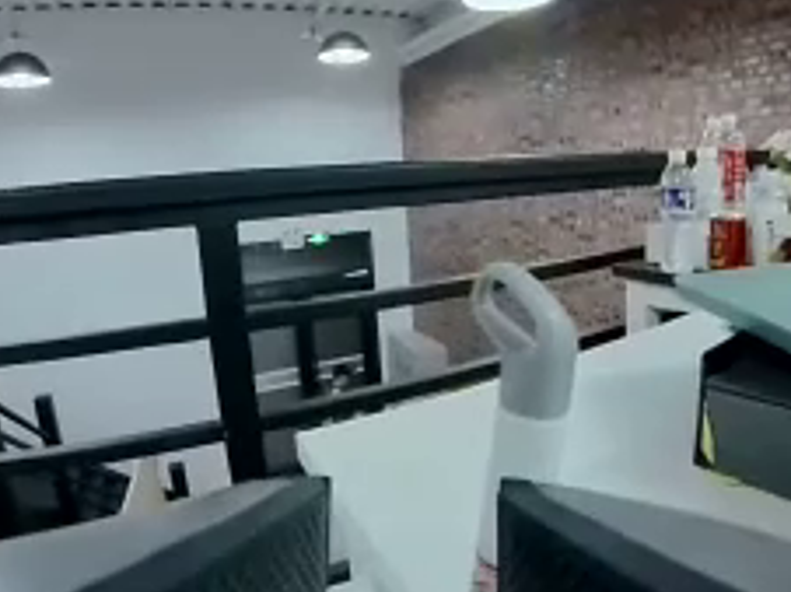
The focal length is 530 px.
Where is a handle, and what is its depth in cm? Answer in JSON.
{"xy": [537, 338], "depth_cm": 13.7}
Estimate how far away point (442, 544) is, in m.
0.264
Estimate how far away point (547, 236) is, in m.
4.316
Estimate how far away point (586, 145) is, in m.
4.000
